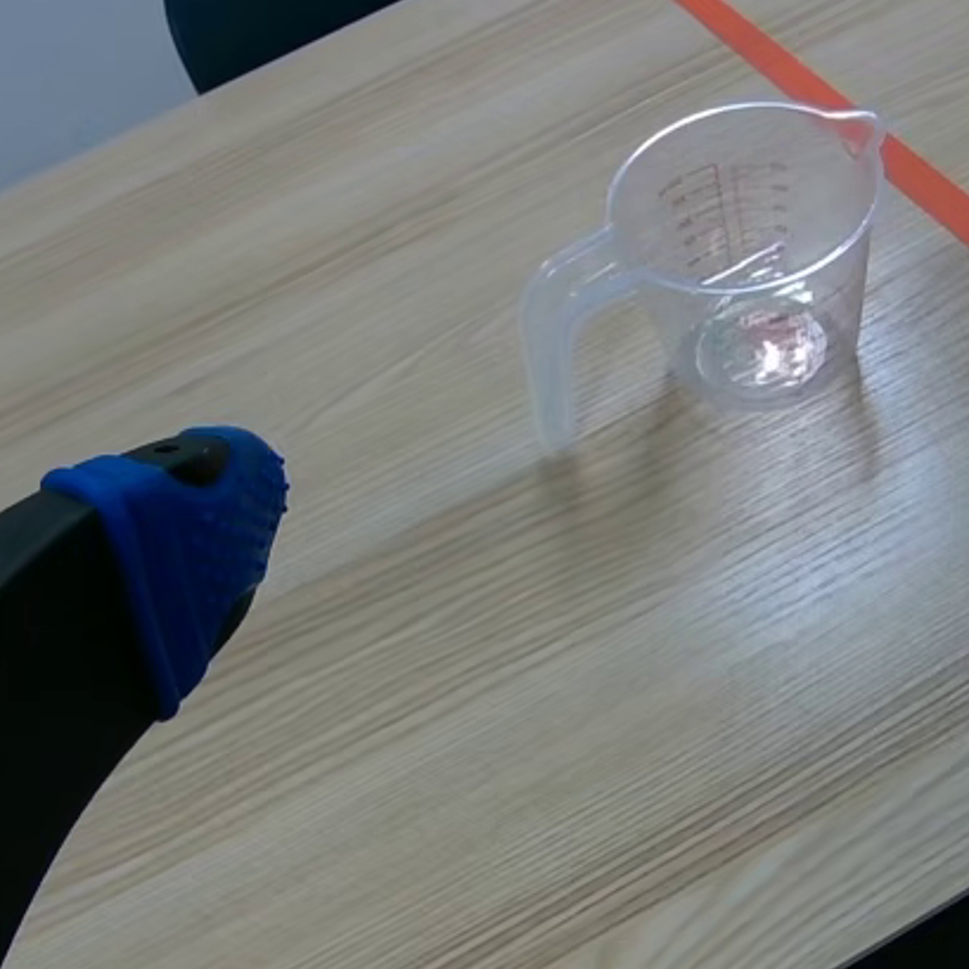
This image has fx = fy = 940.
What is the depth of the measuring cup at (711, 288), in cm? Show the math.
Actual size ~ 10.7 cm
Edge pixels: (679, 122), (735, 406)
Size in the image = sqrt((735 - 679)**2 + (406 - 122)**2) = 289 px
Distance = focal length * actual size / size in the image = 940 * 10.7 / 289 = 34.8 cm
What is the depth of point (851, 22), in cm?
49.1
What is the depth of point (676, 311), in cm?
31.1
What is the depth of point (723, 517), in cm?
33.8
